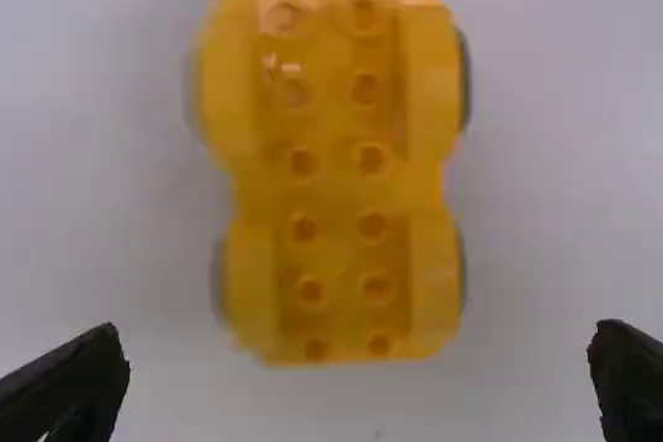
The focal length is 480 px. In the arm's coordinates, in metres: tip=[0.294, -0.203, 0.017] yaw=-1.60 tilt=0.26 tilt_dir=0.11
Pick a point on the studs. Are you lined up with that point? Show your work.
Studs: pixel (371, 225)
Going straight down, the gripper lands at: (362, 293)
Offset right in the picture ~ 0.003 m
Offset up in the picture ~ 0.017 m
Picture right, in the arm's axes = (cos(yaw), sin(yaw)) = (cos(-1.60), sin(-1.60)) = (-0.029, -1.000)
Picture up, in the arm's axes = (-sin(yaw), cos(yaw)) = (1.000, -0.029)
Move = offset right * picture right + offset up * picture up = 0.003 * (-0.029, -1.000) + 0.017 * (1.000, -0.029) = (0.017, -0.003) m
Goal = tip + move = (0.294, -0.203) + (0.017, -0.003) = (0.311, -0.206) m
Distance to move = sqrt(0.017**2 + (-0.003)**2) = 0.017 m
Lined up (within 0.02 m)? 0.017 < 0.02, so yes
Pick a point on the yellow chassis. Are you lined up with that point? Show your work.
Yellow chassis: pixel (335, 184)
Going straight down, the gripper lands at: (362, 293)
Offset right in the picture ~ -0.006 m
Offset up in the picture ~ 0.028 m
Picture right, in the arm's axes = (cos(yaw), sin(yaw)) = (cos(-1.60), sin(-1.60)) = (-0.029, -1.000)
Picture up, in the arm's axes = (-sin(yaw), cos(yaw)) = (1.000, -0.029)
Move = offset right * picture right + offset up * picture up = -0.006 * (-0.029, -1.000) + 0.028 * (1.000, -0.029) = (0.028, 0.005) m
Goal = tip + move = (0.294, -0.203) + (0.028, 0.005) = (0.322, -0.198) m
Distance to move = sqrt(0.028**2 + 0.005**2) = 0.028 m
Lined up (within 0.02 m)? 0.028 >= 0.02, so no
